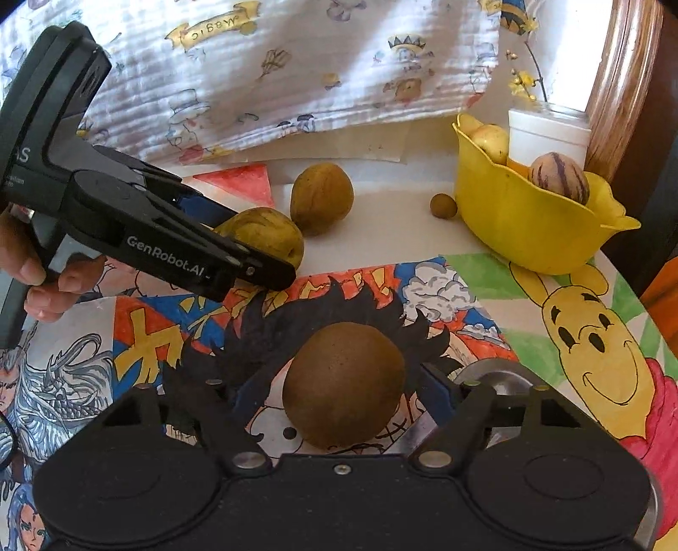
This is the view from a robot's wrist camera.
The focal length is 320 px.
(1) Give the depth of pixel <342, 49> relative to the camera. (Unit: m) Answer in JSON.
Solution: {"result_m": 0.221}
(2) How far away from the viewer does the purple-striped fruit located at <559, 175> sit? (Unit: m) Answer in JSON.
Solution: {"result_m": 0.178}
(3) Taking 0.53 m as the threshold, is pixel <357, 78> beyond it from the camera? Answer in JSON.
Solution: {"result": false}
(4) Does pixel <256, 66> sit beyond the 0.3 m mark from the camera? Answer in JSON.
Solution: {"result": false}
